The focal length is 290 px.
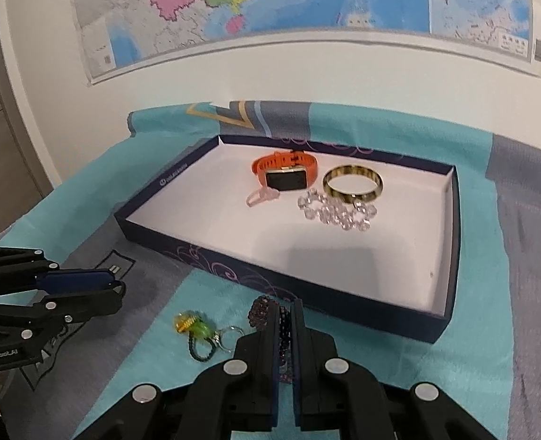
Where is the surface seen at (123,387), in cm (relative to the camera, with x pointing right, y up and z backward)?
(-10.2, -11.2, -15.4)

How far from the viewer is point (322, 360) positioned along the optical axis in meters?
0.08

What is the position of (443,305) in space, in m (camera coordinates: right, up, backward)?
(0.109, -0.052, -0.153)

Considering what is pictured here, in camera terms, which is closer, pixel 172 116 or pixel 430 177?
pixel 430 177

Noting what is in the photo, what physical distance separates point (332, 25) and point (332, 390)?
39.5 cm

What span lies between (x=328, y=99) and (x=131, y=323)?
36.7cm

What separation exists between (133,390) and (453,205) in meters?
0.26

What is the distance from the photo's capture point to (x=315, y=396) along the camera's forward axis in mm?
67

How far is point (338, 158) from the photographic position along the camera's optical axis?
312 millimetres

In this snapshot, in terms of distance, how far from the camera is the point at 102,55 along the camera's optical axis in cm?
53.7

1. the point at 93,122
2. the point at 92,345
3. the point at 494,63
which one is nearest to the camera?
the point at 92,345

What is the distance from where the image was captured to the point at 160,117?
0.54m

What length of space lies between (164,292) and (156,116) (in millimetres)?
447

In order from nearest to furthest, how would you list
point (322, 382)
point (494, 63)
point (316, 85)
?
point (322, 382)
point (494, 63)
point (316, 85)

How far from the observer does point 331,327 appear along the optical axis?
0.571 feet

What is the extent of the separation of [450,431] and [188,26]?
559 mm

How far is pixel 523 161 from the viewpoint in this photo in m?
0.26

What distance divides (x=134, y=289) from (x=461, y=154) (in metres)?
0.40

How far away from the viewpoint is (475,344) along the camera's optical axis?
13.9 centimetres

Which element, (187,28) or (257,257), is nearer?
(257,257)

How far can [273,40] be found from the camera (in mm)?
364

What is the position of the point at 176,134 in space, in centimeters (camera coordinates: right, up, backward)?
(-18.0, 16.5, -52.0)

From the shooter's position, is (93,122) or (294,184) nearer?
(294,184)
